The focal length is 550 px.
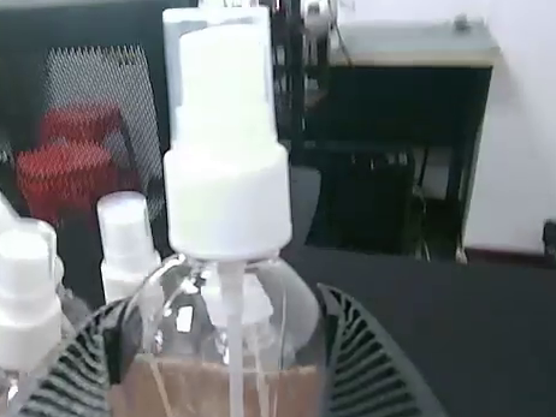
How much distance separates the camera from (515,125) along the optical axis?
5.340 feet

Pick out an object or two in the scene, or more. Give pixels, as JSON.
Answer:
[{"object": "clear bottle", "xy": [217, 376]}]

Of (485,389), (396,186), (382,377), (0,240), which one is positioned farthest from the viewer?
(396,186)

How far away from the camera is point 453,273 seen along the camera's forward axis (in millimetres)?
396

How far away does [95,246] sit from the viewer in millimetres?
423

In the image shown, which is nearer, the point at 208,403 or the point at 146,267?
the point at 208,403

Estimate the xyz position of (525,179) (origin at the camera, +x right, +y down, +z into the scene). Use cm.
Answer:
(73.4, -8.6, 167.0)

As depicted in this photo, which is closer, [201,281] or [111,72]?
[201,281]

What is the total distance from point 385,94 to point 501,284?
1.34 metres

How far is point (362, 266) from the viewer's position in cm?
40.9

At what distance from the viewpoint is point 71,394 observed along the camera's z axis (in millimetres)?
94

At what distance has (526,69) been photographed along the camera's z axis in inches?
61.94

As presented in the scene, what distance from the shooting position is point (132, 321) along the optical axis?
0.375 feet

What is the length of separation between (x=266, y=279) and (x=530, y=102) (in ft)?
5.48

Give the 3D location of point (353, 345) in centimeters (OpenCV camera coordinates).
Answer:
(1.5, 2.7, 10.8)

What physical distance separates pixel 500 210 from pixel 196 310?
1.77 metres

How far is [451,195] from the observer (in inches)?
68.86
